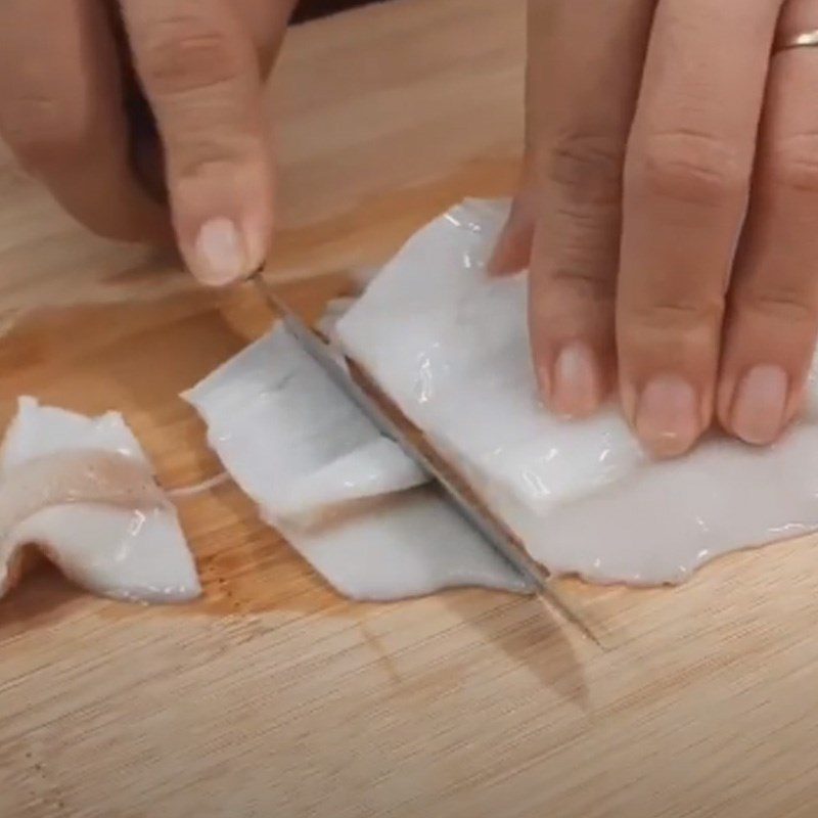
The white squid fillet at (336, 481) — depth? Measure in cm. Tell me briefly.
The distance from the camera to the white squid fillet at (336, 481) is 38.9 centimeters.
